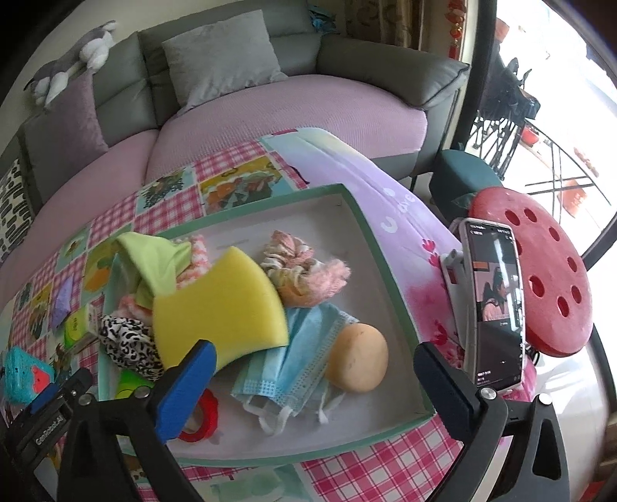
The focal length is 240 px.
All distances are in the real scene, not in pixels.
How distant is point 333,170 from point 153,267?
255 mm

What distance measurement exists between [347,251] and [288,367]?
122mm

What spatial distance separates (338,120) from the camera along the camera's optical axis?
0.484 meters

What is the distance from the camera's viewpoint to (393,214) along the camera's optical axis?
261mm

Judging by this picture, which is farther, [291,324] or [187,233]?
[187,233]

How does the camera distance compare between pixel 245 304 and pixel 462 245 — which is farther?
pixel 462 245

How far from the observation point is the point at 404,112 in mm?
537

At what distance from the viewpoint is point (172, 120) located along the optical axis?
60.1 cm

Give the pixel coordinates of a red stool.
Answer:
(540, 270)

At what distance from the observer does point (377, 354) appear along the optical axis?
0.154 metres

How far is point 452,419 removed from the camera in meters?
0.063

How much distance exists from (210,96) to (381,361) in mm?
869

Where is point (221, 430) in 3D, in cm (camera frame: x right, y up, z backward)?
(-7.5, -13.0, -15.4)

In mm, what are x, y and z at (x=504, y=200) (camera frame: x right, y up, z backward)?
(320, 120, -287)

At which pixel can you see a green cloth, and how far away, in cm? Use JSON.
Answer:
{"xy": [154, 262], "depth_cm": 17.6}

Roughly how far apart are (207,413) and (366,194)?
0.943ft

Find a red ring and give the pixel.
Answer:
(200, 417)

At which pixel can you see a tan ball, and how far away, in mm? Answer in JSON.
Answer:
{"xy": [356, 357], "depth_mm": 146}

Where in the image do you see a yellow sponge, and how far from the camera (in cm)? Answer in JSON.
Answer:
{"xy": [219, 309], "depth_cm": 14.1}

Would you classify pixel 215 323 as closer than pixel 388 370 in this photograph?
Yes

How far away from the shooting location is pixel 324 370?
0.518 ft

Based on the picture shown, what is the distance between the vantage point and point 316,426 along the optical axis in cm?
15.3

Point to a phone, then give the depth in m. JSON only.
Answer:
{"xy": [493, 309], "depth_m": 0.162}
